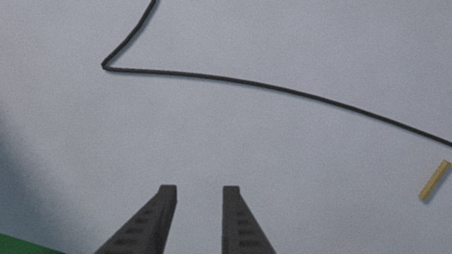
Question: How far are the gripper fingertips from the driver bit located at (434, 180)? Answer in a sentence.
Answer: Distance is 23.3 cm.

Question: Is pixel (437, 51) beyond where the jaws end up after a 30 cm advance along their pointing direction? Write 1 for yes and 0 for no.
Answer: 0

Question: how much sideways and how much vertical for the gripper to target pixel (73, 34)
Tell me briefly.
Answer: About 11.5 cm to the left and 6.0 cm up.

